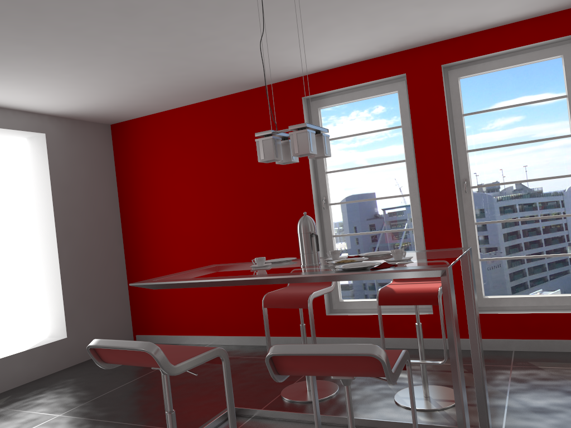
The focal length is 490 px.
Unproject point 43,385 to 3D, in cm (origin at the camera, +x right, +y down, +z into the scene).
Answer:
(-219, 156, 449)

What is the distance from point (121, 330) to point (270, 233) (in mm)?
2211

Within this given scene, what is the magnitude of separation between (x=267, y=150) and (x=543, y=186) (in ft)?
8.42

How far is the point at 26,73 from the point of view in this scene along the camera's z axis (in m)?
3.82

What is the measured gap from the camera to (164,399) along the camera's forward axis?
2372 mm

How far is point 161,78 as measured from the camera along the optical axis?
4.32 metres

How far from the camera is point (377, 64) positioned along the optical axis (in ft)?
14.4

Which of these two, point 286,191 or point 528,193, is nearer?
point 528,193

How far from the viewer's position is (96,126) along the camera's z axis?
5685 mm

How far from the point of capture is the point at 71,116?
5.27 metres

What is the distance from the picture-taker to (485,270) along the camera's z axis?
13.7 ft

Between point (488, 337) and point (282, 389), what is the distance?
1771 mm

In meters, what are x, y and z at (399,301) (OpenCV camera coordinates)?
(0.71, 0.54, 3.08)

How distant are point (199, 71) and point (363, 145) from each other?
1622mm

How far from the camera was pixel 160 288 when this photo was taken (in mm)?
2723

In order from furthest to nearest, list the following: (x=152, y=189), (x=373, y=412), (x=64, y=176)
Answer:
1. (x=152, y=189)
2. (x=64, y=176)
3. (x=373, y=412)

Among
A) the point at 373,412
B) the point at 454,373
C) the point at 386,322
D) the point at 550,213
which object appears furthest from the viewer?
the point at 386,322

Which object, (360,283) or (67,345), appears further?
(67,345)

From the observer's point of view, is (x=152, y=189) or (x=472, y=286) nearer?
(x=472, y=286)

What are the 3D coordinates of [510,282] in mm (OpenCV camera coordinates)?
(1865, 566, 4099)

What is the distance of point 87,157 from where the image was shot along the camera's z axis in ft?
18.1

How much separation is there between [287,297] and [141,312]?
2.94 meters

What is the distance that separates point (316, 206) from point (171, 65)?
1838 mm
